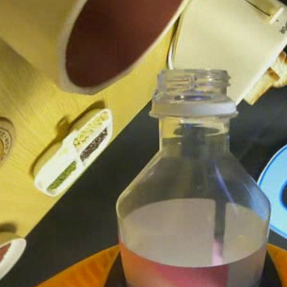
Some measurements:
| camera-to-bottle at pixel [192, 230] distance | 97 mm |
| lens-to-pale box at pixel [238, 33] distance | 384 mm |
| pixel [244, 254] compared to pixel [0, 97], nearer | pixel [244, 254] |
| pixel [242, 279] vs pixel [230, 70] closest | pixel [242, 279] |
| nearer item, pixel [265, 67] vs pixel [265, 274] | pixel [265, 274] |
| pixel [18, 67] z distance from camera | 225 mm |
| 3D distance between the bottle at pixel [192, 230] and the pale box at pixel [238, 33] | 371 mm |
